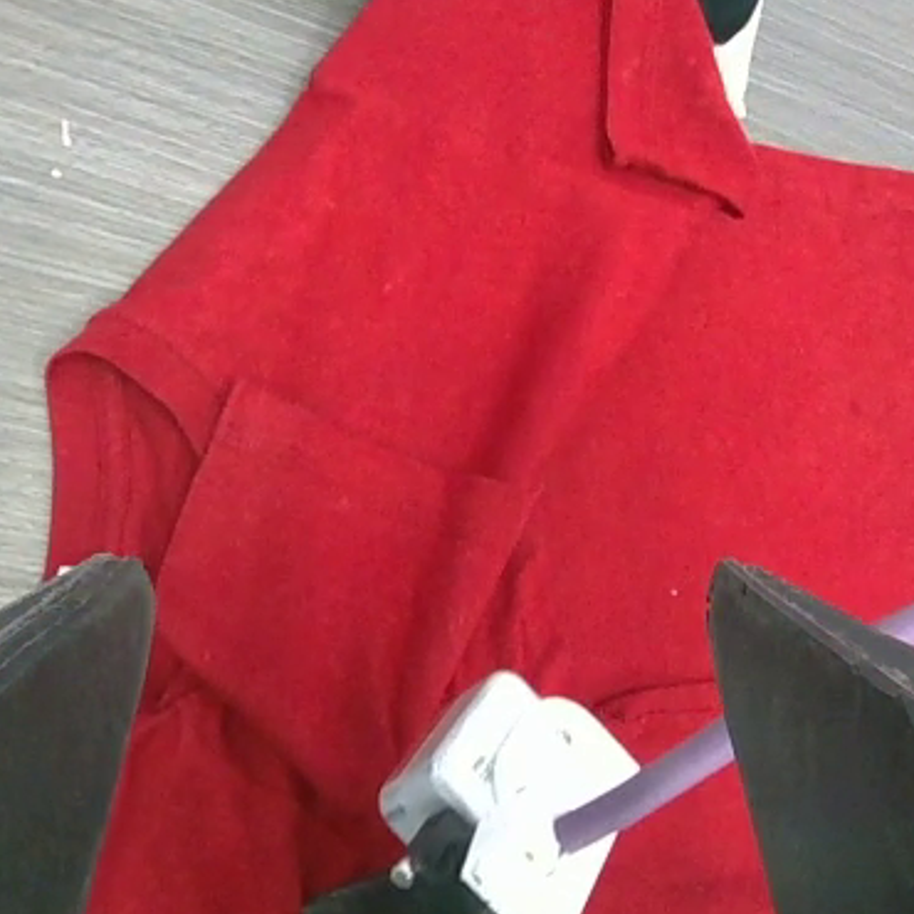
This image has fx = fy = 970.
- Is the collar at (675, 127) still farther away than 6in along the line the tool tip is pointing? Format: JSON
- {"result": true}
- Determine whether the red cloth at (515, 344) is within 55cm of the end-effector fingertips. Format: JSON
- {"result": true}
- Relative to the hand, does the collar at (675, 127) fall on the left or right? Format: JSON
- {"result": "right"}
